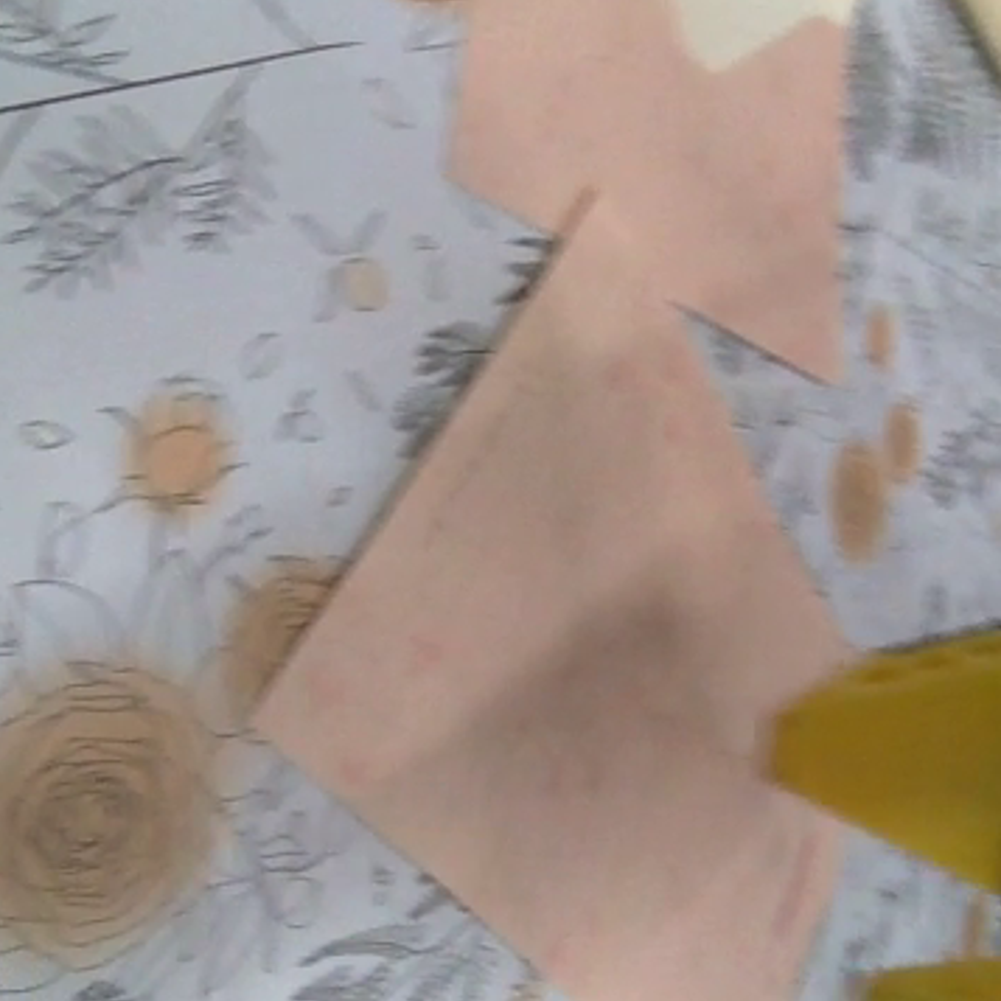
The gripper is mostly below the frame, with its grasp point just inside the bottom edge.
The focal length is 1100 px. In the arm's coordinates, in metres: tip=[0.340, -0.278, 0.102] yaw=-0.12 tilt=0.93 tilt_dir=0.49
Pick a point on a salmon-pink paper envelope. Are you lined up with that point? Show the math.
Salmon-pink paper envelope: pixel (539, 671)
Spot straight below the gripper: (39, 846)
Offset right in the image ≈ 0.107 m
Offset up in the image ≈ 0.019 m
Image right, in the arm's axes = (cos(yaw), sin(yaw)) = (cos(-0.12), sin(-0.12)) = (0.993, -0.120)
Image up, in the arm's axes = (-sin(yaw), cos(yaw)) = (0.120, 0.993)
Move = offset right × image right + offset up × image up = 0.107 × (0.993, -0.120) + 0.019 × (0.120, 0.993) = (0.109, 0.006) m
Target = tip + move = (0.340, -0.278) + (0.109, 0.006) = (0.449, -0.272) m
Distance to move = √(0.109² + 0.006²) = 0.109 m
Lined up (within 0.02 m)? 0.109 ≥ 0.02, so no
